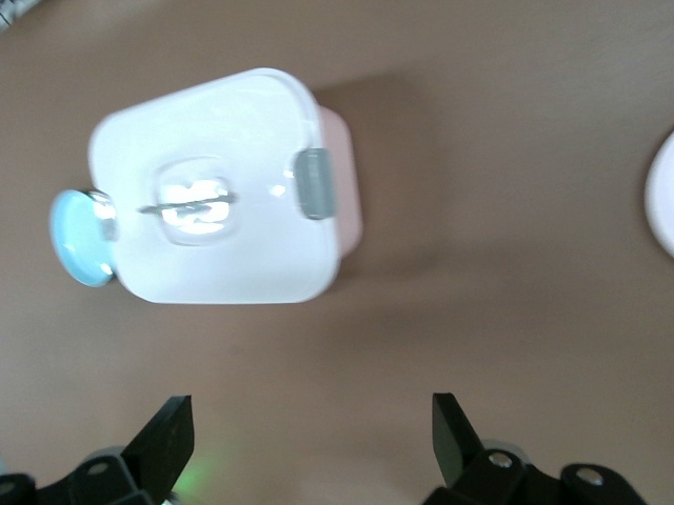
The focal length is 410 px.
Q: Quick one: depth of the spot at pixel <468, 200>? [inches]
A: 19 in
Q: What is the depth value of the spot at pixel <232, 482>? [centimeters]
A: 78 cm
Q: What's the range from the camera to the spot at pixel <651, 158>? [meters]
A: 0.40 m
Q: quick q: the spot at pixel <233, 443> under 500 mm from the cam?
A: no
